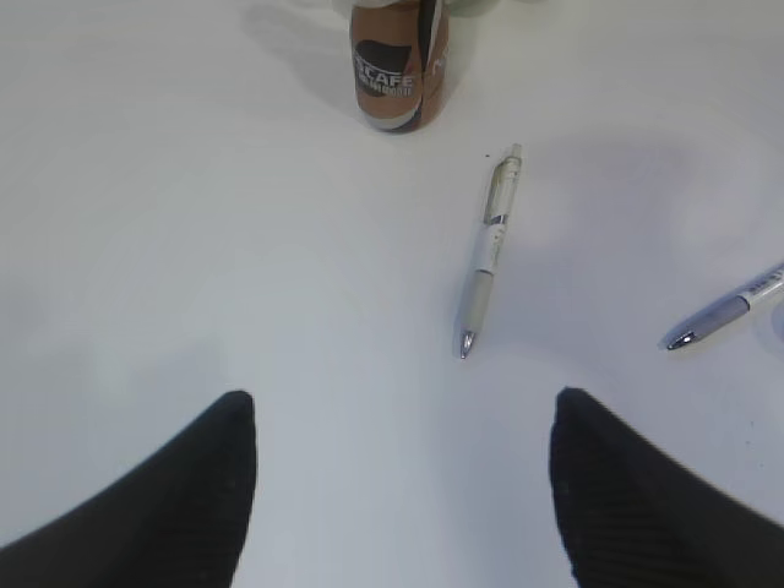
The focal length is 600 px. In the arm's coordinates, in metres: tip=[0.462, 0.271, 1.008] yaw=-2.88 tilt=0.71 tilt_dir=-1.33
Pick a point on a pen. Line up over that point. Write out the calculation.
Pen: pixel (507, 170)
Going straight down, the gripper lands at: (390, 469)
Error right in the image ≈ 0.074 m
Error up in the image ≈ 0.182 m
Image right, in the arm's axes = (cos(yaw), sin(yaw)) = (cos(-2.88), sin(-2.88)) = (-0.966, -0.259)
Image up, in the arm's axes = (-sin(yaw), cos(yaw)) = (0.259, -0.966)
Move = error right × image right + error up × image up = 0.074 × (-0.966, -0.259) + 0.182 × (0.259, -0.966) = (-0.024, -0.195) m
New position = tip + move = (0.462, 0.271) + (-0.024, -0.195) = (0.438, 0.076) m
Distance to move = √((-0.024)² + (-0.195)²) = 0.196 m
Already lined up (within 0.02 m)? 0.196 ≥ 0.02, so no
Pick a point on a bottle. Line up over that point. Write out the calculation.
Bottle: pixel (398, 37)
Going straight down, the gripper lands at: (390, 469)
Error right in the image ≈ 0.002 m
Error up in the image ≈ 0.216 m
Image right, in the arm's axes = (cos(yaw), sin(yaw)) = (cos(-2.88), sin(-2.88)) = (-0.966, -0.259)
Image up, in the arm's axes = (-sin(yaw), cos(yaw)) = (0.259, -0.966)
Move = error right × image right + error up × image up = 0.002 × (-0.966, -0.259) + 0.216 × (0.259, -0.966) = (0.054, -0.209) m
New position = tip + move = (0.462, 0.271) + (0.054, -0.209) = (0.516, 0.062) m
Distance to move = √(0.054² + (-0.209)²) = 0.216 m
Already lined up (within 0.02 m)? 0.216 ≥ 0.02, so no
